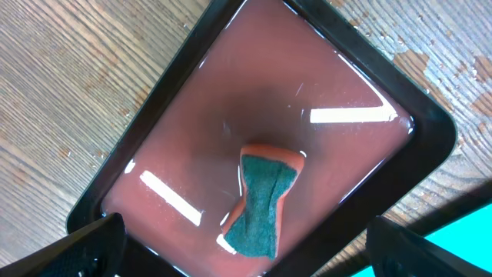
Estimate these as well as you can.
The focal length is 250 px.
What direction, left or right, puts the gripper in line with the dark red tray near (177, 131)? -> Left.
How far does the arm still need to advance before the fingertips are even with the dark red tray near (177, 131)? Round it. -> 13 cm.
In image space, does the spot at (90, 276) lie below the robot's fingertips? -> Yes.
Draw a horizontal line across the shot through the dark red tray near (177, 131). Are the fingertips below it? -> Yes.
